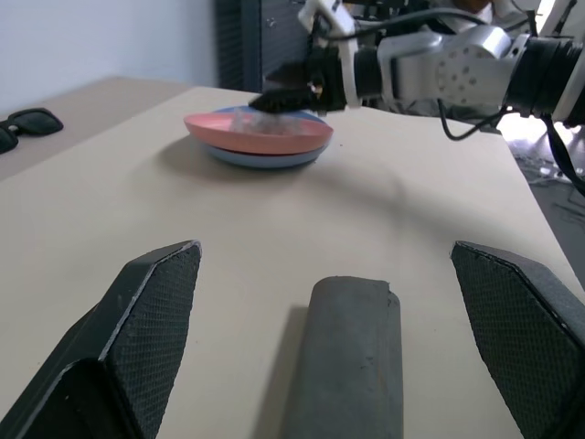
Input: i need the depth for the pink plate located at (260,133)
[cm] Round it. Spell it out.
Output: forty-five centimetres
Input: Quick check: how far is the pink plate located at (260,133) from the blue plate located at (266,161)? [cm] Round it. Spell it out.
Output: four centimetres
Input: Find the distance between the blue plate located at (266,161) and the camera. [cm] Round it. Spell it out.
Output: forty-four centimetres
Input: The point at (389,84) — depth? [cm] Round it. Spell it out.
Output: thirty-six centimetres
